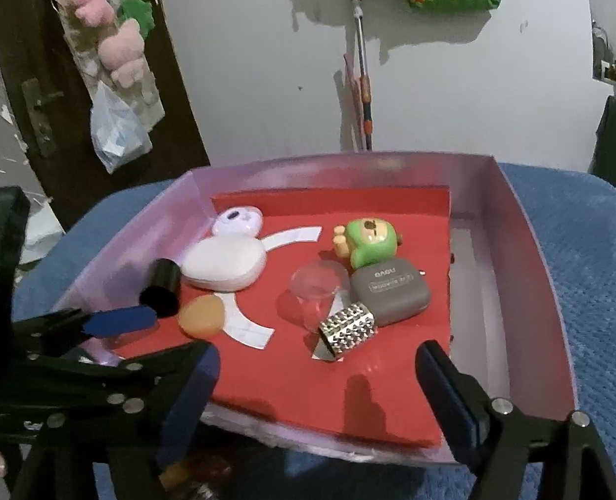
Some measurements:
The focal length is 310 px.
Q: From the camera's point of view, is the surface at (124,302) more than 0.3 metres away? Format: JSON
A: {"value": false}
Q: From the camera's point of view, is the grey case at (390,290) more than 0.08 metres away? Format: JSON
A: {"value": true}
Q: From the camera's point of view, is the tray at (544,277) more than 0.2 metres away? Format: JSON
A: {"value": false}
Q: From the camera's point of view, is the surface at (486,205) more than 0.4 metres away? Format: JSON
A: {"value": false}
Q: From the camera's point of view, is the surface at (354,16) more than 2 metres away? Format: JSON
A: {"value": false}
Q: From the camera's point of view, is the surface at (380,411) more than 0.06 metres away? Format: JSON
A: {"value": true}
